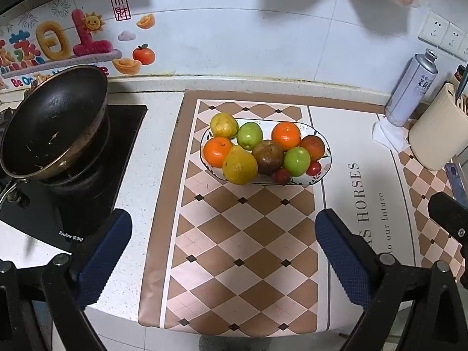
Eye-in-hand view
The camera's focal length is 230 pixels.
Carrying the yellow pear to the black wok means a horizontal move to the left in the frame.
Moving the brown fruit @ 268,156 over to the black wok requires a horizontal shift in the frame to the left.
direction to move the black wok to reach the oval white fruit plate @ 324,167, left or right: right
